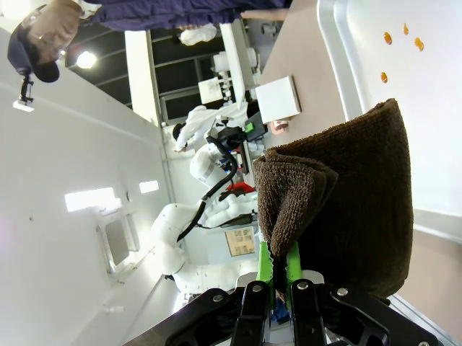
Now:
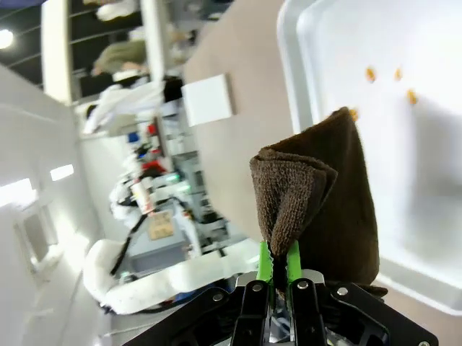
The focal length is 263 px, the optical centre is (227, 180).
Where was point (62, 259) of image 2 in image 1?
[141, 266]
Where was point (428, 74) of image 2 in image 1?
[421, 19]
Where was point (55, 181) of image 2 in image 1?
[143, 193]
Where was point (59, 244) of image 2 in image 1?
[140, 251]
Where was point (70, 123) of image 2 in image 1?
[158, 142]
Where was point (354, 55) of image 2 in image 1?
[373, 25]
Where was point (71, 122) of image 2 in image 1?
[160, 141]
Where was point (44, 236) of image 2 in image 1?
[125, 242]
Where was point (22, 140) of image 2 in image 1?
[109, 153]
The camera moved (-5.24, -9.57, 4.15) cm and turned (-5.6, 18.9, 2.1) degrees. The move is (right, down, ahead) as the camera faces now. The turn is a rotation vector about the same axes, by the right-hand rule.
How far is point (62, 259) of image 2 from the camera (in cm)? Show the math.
In image 1: (141, 266)
Lens distortion: too large to triangulate
Depth by eye ≈ 292.6 cm
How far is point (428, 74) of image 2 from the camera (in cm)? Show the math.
In image 1: (421, 19)
Lens distortion: too large to triangulate
Depth by eye ≈ 17.2 cm
